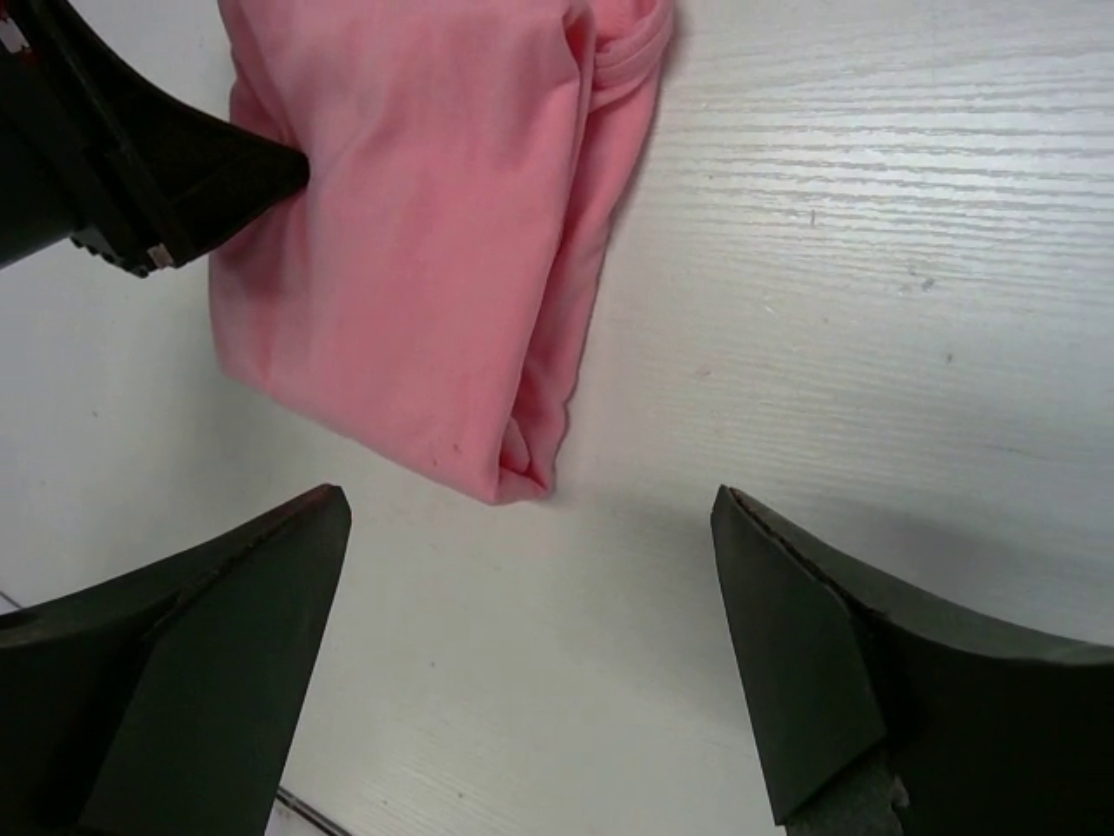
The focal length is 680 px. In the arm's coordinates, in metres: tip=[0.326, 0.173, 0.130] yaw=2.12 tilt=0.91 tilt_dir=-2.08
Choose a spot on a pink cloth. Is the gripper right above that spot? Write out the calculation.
Pink cloth: at (408, 303)
Where the gripper would land: (712, 440)
Offset right in the image ≈ -0.113 m
Offset up in the image ≈ 0.049 m
Image right, in the arm's axes = (cos(yaw), sin(yaw)) = (cos(2.12), sin(2.12)) = (-0.522, 0.853)
Image up, in the arm's axes = (-sin(yaw), cos(yaw)) = (-0.853, -0.522)
Move = offset right × image right + offset up × image up = -0.113 × (-0.522, 0.853) + 0.049 × (-0.853, -0.522) = (0.017, -0.122) m
New position = tip + move = (0.326, 0.173) + (0.017, -0.122) = (0.343, 0.051) m
Length of the move = √(0.017² + (-0.122)²) = 0.123 m
Lined up (within 0.02 m)? 0.123 ≥ 0.02, so no
